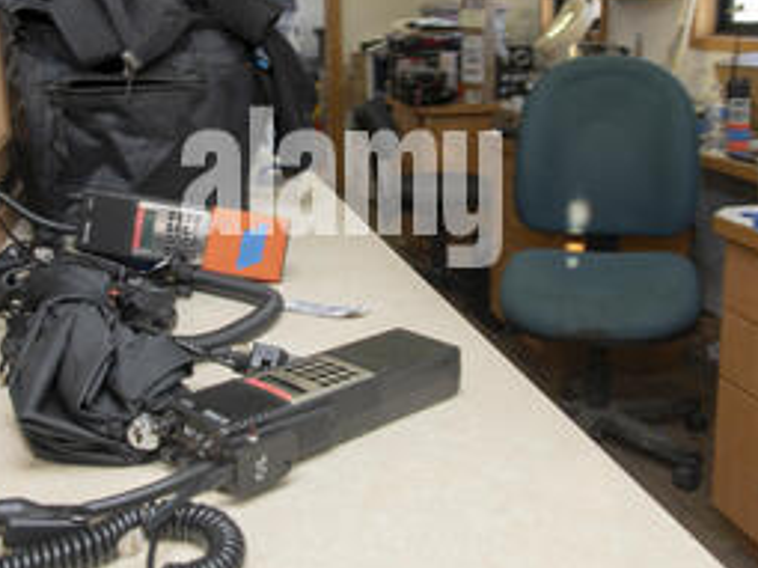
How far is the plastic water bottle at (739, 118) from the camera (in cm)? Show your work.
Edges: (738, 76), (738, 153)
Physical size ≈ 24.0 cm
Apparent size = 153 − 76 = 77 px
Focal length ≈ 930 px
Depth = focal length × physical size ÷ apparent size = 930 × 24.0 ÷ 77 = 289.9 cm
